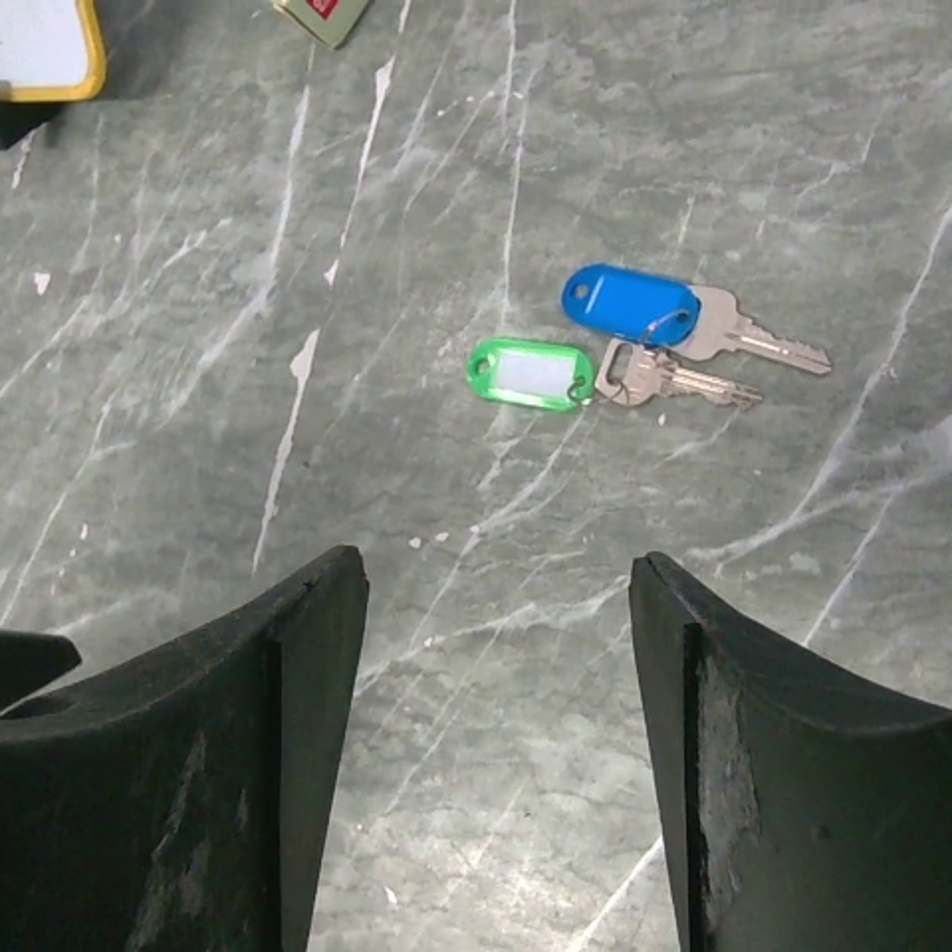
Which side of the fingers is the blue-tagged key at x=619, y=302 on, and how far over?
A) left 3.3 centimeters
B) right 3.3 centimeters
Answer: B) right 3.3 centimeters
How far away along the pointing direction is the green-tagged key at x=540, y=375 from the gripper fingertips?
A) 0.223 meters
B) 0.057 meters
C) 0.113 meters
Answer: C) 0.113 meters
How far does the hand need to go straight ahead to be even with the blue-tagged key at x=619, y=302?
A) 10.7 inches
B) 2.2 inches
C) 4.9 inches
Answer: C) 4.9 inches
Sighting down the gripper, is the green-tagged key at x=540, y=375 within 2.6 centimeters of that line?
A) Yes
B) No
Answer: B) No
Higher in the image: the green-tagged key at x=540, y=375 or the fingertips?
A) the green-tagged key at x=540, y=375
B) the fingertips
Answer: A) the green-tagged key at x=540, y=375
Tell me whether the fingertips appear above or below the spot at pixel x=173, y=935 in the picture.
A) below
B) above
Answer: B) above
